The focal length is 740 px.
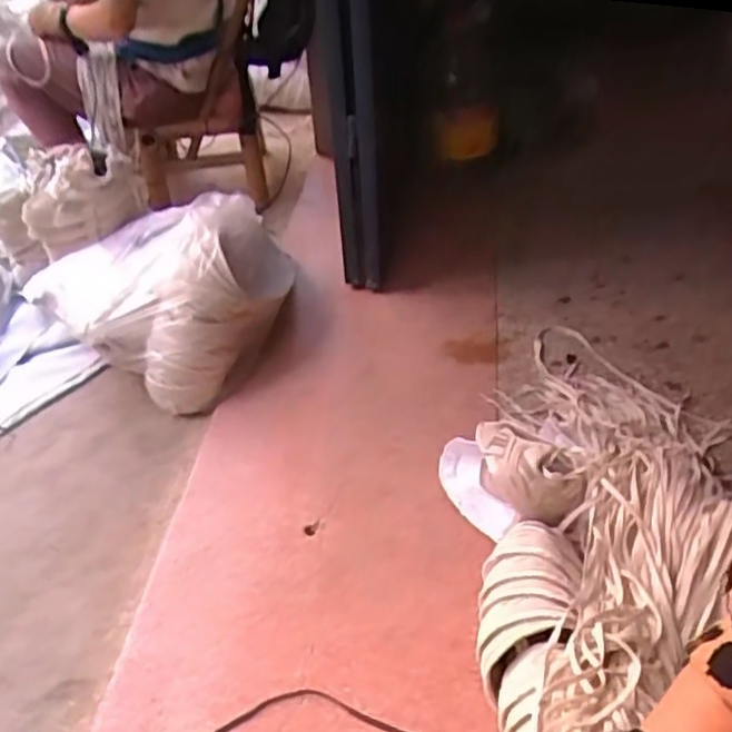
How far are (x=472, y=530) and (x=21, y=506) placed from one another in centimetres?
71.9

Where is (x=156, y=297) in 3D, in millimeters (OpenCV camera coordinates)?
(-364, -119, 1287)

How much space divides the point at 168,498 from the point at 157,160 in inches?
36.53

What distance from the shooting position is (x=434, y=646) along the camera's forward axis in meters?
0.97

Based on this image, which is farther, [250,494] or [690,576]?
[250,494]

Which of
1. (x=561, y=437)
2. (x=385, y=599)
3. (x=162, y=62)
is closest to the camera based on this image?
(x=385, y=599)

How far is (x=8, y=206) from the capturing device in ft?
5.07

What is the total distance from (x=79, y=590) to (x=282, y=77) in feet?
4.28

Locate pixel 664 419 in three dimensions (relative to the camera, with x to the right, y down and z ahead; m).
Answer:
(0.519, 0.094, 1.290)

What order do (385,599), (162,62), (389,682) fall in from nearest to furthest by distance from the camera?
1. (389,682)
2. (385,599)
3. (162,62)

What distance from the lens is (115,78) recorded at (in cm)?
163.5

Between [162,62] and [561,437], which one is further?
[162,62]

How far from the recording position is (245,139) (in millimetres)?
1799

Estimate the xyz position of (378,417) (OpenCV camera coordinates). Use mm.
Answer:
(23, 92, 1315)

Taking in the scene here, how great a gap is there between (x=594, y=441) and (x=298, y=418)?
0.52m

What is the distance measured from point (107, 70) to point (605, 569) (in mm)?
1430

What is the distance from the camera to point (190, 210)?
139.1cm

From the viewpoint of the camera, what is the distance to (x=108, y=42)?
62.42 inches

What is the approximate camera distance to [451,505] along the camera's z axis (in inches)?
45.42

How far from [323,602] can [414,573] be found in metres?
0.14

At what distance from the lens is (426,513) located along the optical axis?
1144 mm

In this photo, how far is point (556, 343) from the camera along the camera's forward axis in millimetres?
1474
